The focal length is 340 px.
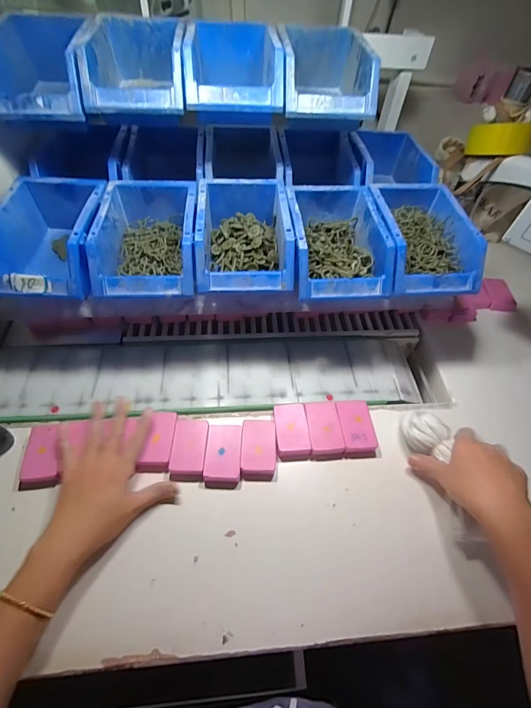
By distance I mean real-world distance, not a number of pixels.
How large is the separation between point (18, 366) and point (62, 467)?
0.205 meters

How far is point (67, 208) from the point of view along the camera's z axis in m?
0.502

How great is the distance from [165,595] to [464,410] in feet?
1.785

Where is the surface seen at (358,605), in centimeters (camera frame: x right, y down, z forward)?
(10.0, 27.0, 36.6)

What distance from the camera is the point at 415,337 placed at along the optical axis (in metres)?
0.590

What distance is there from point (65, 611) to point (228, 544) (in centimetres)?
17.1

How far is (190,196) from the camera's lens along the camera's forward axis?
1.525 ft

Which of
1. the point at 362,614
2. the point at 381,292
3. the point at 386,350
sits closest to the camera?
the point at 362,614

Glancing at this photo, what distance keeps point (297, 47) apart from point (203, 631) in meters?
0.759

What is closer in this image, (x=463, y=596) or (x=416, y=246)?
(x=463, y=596)

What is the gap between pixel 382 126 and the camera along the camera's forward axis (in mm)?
633

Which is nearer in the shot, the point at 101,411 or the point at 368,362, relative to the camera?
the point at 101,411

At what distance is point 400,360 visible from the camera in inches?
21.91

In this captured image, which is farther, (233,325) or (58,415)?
(233,325)

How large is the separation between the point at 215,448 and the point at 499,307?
56.2 cm

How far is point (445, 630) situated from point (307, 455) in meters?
0.221

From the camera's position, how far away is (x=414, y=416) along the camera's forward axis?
454 millimetres

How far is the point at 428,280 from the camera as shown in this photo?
0.448m

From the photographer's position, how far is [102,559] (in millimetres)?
368

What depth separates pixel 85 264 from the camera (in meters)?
0.406

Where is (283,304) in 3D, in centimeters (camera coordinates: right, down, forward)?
(2.5, -6.7, 46.3)

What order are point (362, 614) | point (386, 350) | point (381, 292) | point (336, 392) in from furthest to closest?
point (386, 350)
point (336, 392)
point (381, 292)
point (362, 614)

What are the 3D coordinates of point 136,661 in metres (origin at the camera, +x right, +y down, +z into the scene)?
(-0.124, 0.296, 0.328)
